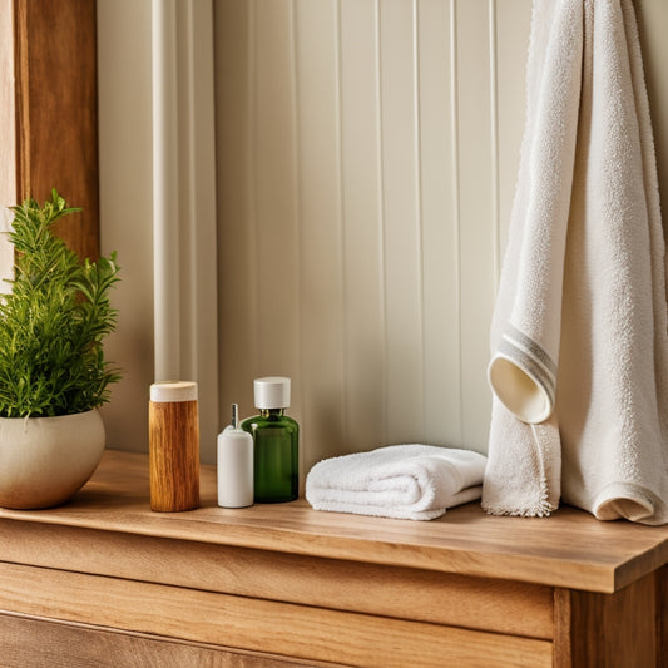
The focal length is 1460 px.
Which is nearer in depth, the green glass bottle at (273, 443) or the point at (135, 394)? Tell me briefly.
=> the green glass bottle at (273, 443)
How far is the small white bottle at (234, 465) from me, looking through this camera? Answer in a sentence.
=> I'd estimate 1.66 meters.
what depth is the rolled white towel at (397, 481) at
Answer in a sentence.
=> I'd say 1.59 meters.
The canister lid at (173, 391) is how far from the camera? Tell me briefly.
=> About 1.65 meters.
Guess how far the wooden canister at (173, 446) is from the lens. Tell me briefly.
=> Roughly 1.65 meters.
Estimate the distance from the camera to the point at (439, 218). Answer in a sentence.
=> It's roughly 1.79 meters from the lens.
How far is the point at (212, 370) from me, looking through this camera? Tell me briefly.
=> 1.94 meters.
